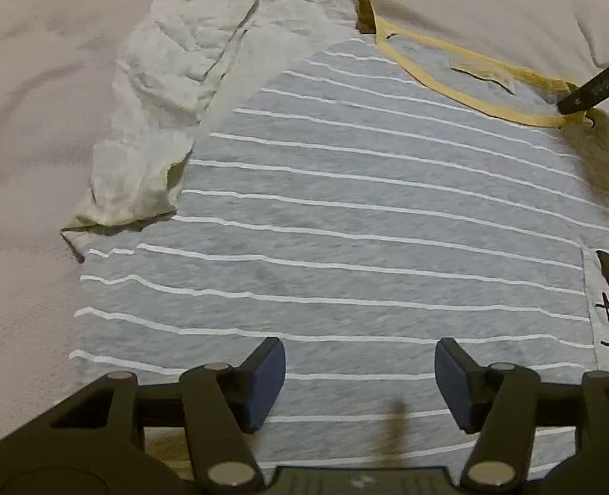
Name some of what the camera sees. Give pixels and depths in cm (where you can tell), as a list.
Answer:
- pale bedcover (3, 39)
- grey striped T-shirt (370, 240): 20.6 cm
- crumpled pale sleeve (161, 109): 21.4 cm
- yellow collar (466, 93): 28.7 cm

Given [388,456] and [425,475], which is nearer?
[425,475]

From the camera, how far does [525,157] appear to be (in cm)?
26.6

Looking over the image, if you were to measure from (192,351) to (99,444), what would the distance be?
96 millimetres

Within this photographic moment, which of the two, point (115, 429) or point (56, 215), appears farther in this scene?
point (56, 215)

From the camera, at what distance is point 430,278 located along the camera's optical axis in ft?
0.664

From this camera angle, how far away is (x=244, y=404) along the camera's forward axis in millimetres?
99

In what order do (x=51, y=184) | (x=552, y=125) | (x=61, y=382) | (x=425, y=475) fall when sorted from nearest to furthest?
(x=425, y=475)
(x=61, y=382)
(x=51, y=184)
(x=552, y=125)

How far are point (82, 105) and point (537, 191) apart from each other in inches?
10.77

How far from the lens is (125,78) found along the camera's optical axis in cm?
21.8

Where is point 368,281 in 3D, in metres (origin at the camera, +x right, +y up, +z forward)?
(0.028, -0.015, 0.195)

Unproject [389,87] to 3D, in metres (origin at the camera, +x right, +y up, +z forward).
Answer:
(0.053, 0.103, 0.267)

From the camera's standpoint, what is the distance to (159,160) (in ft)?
0.651

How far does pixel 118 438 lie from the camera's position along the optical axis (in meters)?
0.069

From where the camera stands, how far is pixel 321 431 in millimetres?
157

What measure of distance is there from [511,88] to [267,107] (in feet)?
0.665

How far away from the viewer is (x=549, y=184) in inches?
10.15

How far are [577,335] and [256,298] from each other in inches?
6.96
